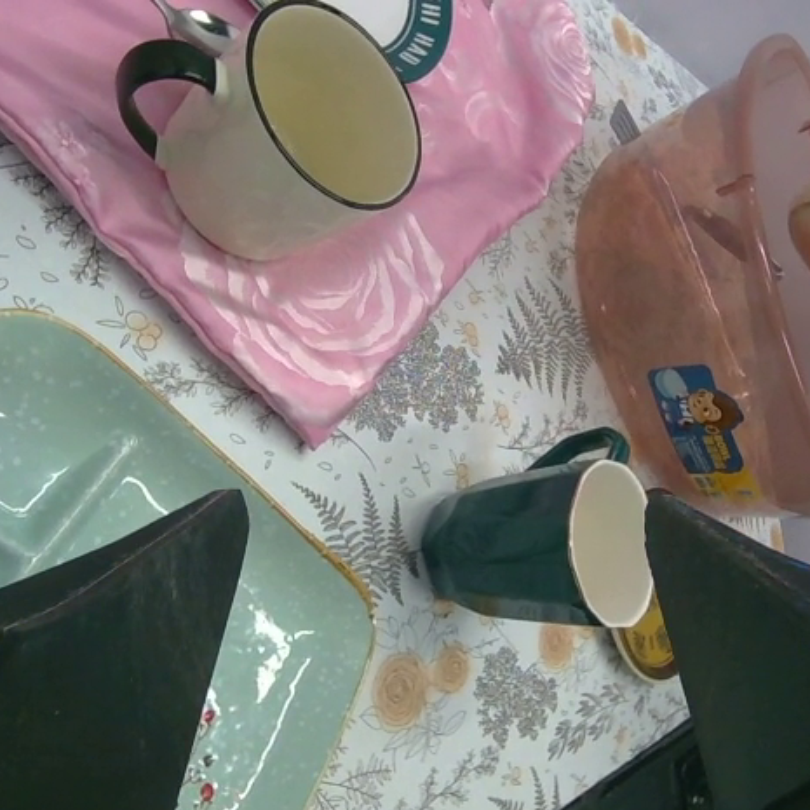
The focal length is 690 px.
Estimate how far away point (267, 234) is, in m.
0.303
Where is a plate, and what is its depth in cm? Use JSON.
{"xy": [42, 453], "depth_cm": 23.8}
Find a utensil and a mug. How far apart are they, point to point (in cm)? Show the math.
Utensil: at (197, 27), depth ≈ 32.6 cm
Mug: at (333, 131), depth ≈ 32.1 cm
Gap in the image plane ≈ 8.6 cm
Depth gap = 32.6 - 32.1 = 0.5 cm
Straight-line distance = √(gap in the image plane² + depth gap²) = √(8.6² + 0.5²) = 8.6 cm
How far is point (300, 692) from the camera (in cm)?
29.8
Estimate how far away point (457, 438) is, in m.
0.431
